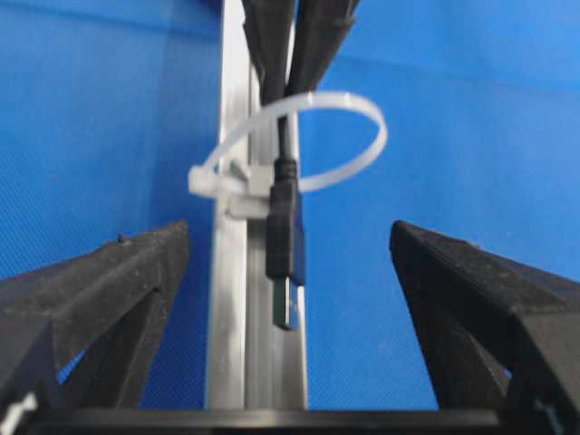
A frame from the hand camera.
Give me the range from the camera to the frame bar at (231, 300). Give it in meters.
0.175 meters
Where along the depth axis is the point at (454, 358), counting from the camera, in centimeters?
12.1 centimeters
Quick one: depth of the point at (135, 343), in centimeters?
12.2 centimeters
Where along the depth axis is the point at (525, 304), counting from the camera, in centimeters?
8.7 centimeters
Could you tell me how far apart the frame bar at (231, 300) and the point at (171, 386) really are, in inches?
1.5 inches
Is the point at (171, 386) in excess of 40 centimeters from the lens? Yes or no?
no
